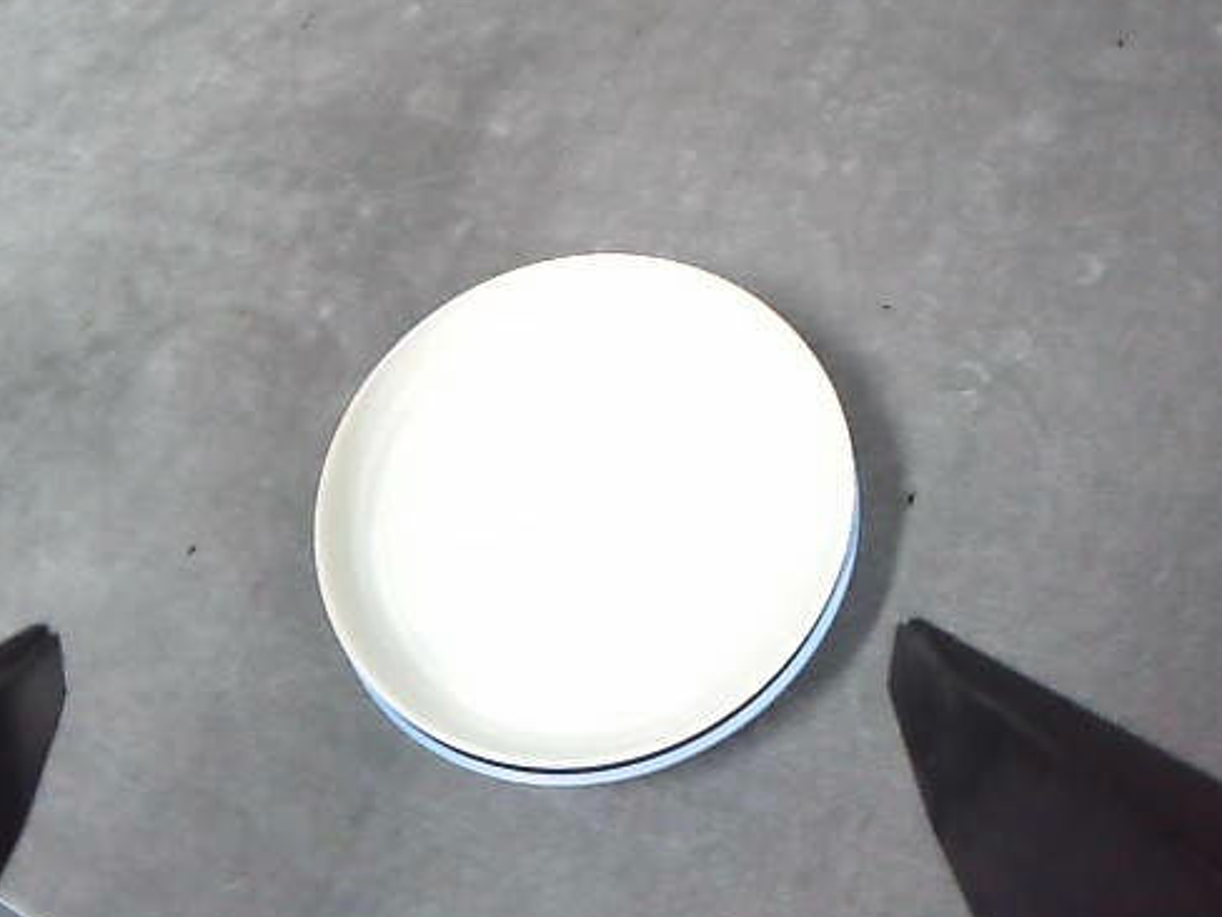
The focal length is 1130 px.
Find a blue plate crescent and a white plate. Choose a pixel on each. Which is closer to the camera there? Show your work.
Blue plate crescent: pixel (810, 647), depth ~ 36.5 cm
White plate: pixel (584, 502), depth ~ 43.8 cm
Comparison: 36.5 < 43.8
Closer to the camera: blue plate crescent
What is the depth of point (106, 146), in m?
0.713
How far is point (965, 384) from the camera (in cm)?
42.1
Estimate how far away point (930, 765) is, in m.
0.113
